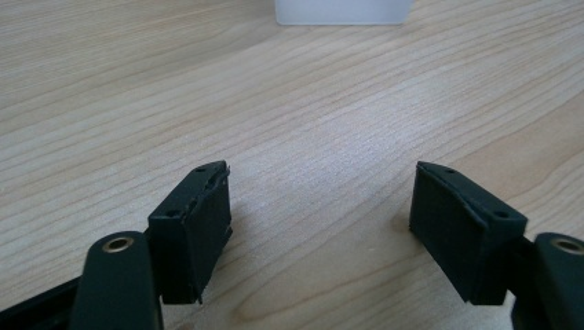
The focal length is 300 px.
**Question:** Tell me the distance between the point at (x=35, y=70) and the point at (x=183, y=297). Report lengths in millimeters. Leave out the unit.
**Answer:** 147

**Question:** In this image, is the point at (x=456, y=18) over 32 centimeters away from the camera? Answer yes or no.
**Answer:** no

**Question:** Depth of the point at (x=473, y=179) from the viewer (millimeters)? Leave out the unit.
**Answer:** 115

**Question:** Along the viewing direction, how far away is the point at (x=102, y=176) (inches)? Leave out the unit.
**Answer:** 4.5

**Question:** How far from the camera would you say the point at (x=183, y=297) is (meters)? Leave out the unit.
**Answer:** 0.067

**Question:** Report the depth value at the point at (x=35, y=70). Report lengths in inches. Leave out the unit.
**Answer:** 5.6

